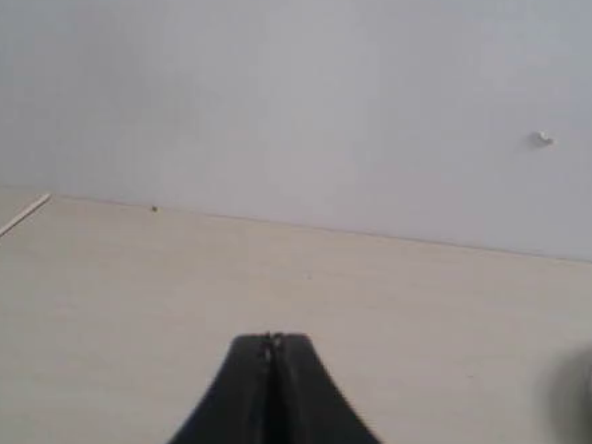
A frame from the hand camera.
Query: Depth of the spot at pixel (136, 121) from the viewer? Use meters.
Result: 0.67 m.
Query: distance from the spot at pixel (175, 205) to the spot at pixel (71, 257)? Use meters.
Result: 0.14 m.
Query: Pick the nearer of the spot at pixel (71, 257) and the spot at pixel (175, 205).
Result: The spot at pixel (71, 257).
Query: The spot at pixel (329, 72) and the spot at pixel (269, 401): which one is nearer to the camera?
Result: The spot at pixel (269, 401).
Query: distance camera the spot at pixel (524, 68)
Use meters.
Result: 0.60 m.
